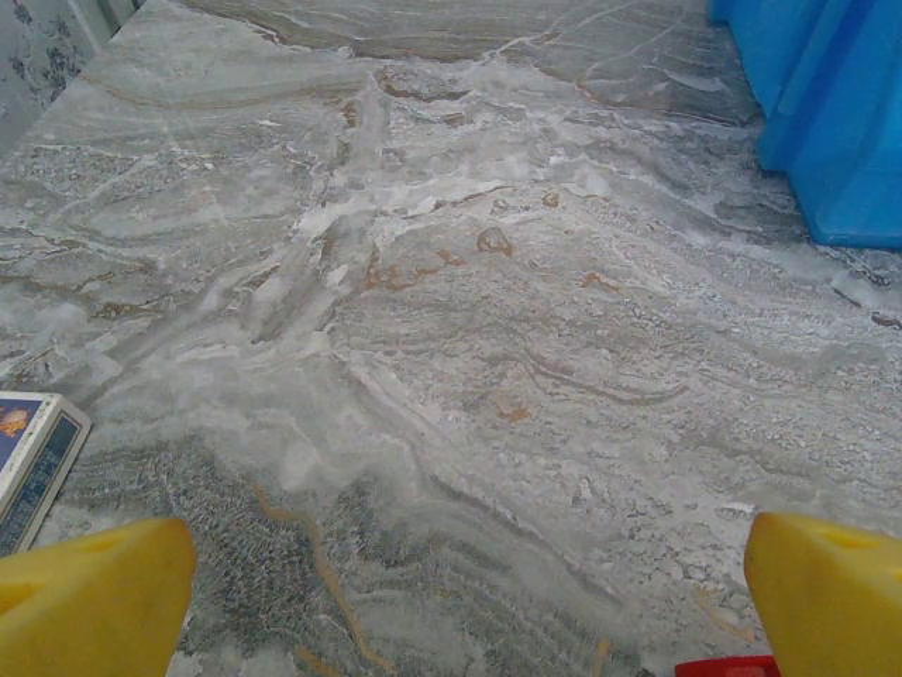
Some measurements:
1. Which way should the gripper move sideways to line up with the small printed card near <42, 429>, left or right?
left
2. in the photo, which way should the gripper shift sideways to get in line with the blue bin near <828, 88>?
right
3. Down or up in the picture: which way must the small printed card near <42, 429> go to end up at the blue bin near <828, 88>?
up
